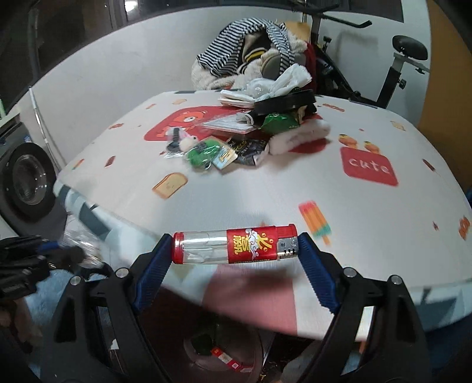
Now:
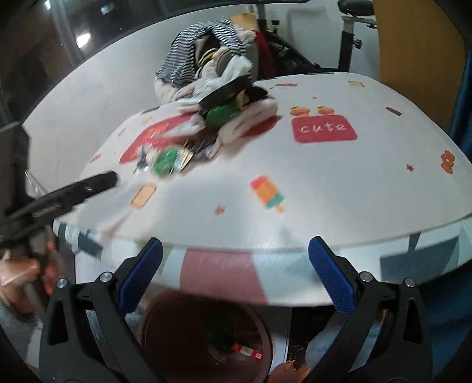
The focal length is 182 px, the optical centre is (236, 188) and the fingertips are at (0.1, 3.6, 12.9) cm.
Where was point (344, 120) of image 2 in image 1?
[388, 162]
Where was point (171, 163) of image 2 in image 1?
[212, 158]
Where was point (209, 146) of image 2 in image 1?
[256, 152]
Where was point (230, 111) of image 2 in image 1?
[290, 123]
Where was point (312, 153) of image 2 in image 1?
[359, 190]
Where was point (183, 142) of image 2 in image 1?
[226, 138]
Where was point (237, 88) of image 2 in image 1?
[301, 101]
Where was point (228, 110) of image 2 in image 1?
[289, 121]
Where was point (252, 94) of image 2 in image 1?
[307, 110]
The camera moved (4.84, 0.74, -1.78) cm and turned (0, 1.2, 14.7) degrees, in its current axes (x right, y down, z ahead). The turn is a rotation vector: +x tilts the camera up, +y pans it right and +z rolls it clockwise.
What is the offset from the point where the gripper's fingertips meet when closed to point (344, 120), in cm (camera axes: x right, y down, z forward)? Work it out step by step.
Same point in image 1: (388, 162)
Lens distortion: too large to triangulate
Depth ≈ 23.6 cm
Right of the camera ≈ 17.2 cm
Down from the camera ≈ -10.9 cm
From the fingertips = (right, down, depth) - fingertips = (17.2, -10.9, 23.6) - (0.1, 3.6, 12.9) = (17.1, -14.5, 10.7) cm
Would the fingertips close on that exact spot? no
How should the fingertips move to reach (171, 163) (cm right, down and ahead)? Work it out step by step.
Same point in image 1: (212, 158)
Lens distortion: too large to triangulate
Depth ≈ 25.6 cm
Right of the camera ≈ -9.6 cm
Down from the camera ≈ -3.8 cm
From the fingertips = (right, down, depth) - fingertips = (-9.6, -3.8, 25.6) - (0.1, 3.6, 12.9) = (-9.7, -7.4, 12.7) cm
Would the fingertips close on that exact spot? no
